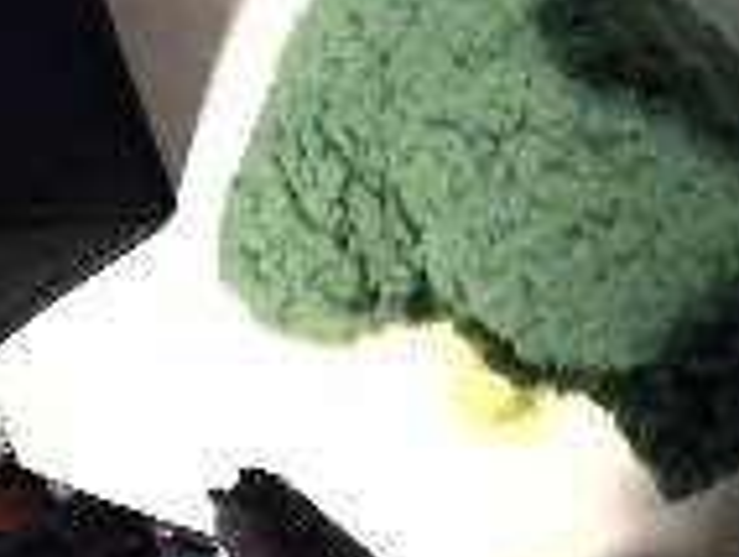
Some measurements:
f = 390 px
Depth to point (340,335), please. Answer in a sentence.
The z-distance from the camera to point (340,335) is 0.069 metres.
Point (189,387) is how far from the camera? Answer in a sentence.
Judging by eye, point (189,387) is 0.179 metres from the camera.
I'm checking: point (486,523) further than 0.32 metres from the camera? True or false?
false
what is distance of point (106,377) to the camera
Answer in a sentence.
From the viewpoint of this photo, point (106,377) is 0.196 metres away.
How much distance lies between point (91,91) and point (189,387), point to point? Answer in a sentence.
Point (91,91) and point (189,387) sit about 0.152 metres from each other.
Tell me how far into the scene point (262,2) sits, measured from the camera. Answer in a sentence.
The range from the camera to point (262,2) is 0.144 metres.
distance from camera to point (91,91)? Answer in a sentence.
The camera is separated from point (91,91) by 0.135 metres.
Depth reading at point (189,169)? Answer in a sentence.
The z-distance from the camera to point (189,169) is 0.163 metres.
